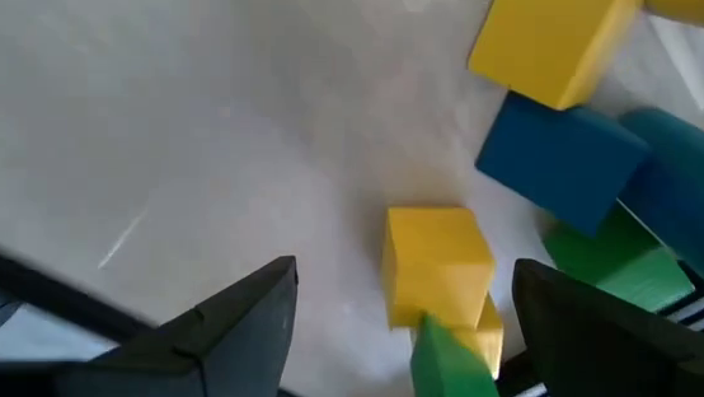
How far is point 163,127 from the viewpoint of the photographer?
0.453 feet

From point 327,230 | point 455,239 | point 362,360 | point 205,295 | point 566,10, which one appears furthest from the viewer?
point 362,360

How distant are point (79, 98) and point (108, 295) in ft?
0.31

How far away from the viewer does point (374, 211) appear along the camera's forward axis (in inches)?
6.07

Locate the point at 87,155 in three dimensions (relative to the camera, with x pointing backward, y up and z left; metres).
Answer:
(-0.145, 0.015, 0.091)

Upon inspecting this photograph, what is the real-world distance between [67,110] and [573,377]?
161 mm

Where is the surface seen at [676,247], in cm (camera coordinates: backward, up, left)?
(-10.9, -1.4, -9.0)

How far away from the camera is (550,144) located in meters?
0.12

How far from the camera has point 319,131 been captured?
5.38 inches

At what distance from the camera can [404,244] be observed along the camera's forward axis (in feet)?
0.42

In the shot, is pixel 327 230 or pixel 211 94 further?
pixel 327 230

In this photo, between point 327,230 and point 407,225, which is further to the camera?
point 327,230

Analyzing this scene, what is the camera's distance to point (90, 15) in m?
0.12

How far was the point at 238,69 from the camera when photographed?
12.6cm

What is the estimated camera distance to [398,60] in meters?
0.12

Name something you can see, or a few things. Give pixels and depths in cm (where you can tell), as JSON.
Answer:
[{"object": "green block", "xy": [454, 376]}, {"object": "larger yellow block", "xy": [553, 36], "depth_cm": 10.6}, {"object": "small yellow cube", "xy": [439, 261], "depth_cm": 12.1}, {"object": "blue block", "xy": [561, 160], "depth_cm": 11.9}]

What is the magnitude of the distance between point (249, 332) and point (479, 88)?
3.84 inches

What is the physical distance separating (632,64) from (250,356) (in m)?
0.13
